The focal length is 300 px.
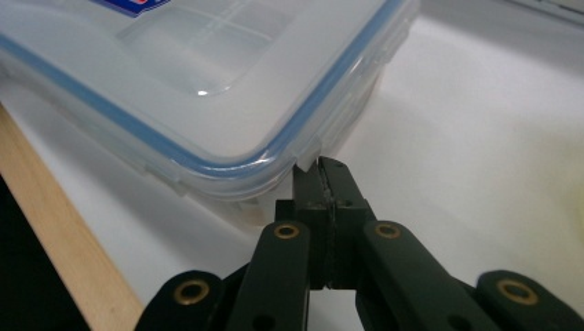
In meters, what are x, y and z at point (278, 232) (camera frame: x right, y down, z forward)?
(-0.003, 0.016, 0.073)

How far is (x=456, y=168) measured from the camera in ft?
0.491

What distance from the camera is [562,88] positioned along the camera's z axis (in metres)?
0.160

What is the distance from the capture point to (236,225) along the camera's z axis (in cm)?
15.3

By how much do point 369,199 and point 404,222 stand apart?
1.9 centimetres

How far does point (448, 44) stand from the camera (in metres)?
0.184

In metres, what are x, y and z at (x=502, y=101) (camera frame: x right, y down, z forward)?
(0.115, -0.035, 0.162)

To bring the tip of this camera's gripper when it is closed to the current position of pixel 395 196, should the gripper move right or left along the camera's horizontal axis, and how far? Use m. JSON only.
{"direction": "right", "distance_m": 0.043}

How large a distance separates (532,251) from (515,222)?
13 millimetres

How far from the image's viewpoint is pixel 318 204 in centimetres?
8.2

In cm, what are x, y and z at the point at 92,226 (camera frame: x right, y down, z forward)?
(-10.8, 3.4, 16.2)

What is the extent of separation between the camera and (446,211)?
14.2cm

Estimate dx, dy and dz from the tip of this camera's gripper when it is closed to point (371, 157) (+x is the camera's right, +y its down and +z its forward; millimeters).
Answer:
(33, -10, 47)

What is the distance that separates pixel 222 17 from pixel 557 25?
21.6cm

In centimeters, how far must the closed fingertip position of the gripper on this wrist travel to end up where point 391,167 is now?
6.1

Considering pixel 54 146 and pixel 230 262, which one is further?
pixel 54 146

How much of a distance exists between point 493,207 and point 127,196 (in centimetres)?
18.9

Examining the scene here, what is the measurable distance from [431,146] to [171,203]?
142 millimetres

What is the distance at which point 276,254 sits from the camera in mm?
63

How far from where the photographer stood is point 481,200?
0.141 metres

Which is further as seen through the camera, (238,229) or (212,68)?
(212,68)

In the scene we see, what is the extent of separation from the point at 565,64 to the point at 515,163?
7.3 centimetres

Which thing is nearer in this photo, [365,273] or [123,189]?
[365,273]

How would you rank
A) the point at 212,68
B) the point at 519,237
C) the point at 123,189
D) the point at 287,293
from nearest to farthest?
the point at 287,293 < the point at 519,237 < the point at 123,189 < the point at 212,68

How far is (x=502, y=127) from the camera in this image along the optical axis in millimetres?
155

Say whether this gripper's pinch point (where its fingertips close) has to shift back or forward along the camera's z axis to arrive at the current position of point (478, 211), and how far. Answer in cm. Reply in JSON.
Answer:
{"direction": "forward", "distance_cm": 2.7}

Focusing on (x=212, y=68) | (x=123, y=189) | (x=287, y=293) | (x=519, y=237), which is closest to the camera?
(x=287, y=293)
